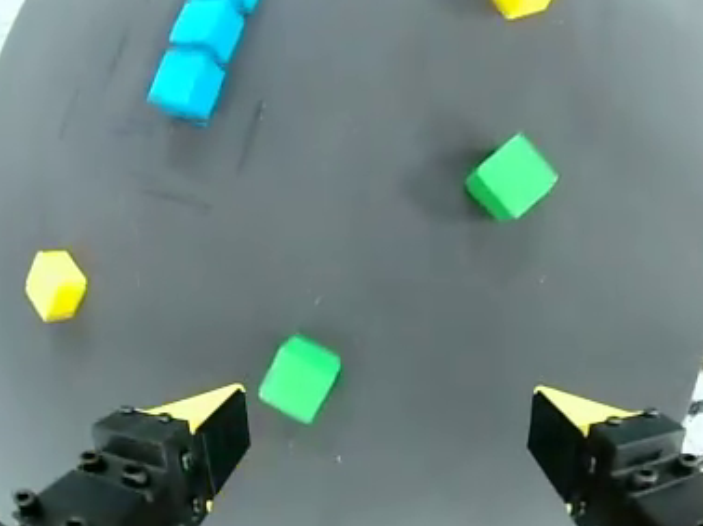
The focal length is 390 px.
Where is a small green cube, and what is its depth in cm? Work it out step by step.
Pixel: (512, 177)
Endpoints: (489, 158), (535, 204)
Span in the image = sqrt((535 - 489)**2 + (204 - 158)**2) = 65 px
Actual span ~ 3.1 cm
Depth = focal length * actual span / span in the image = 390 * 3.1 / 65 = 18.6 cm
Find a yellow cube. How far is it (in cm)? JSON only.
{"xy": [58, 283], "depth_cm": 18.2}
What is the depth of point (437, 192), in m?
0.20
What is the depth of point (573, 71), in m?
0.20
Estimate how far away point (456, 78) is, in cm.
20.5
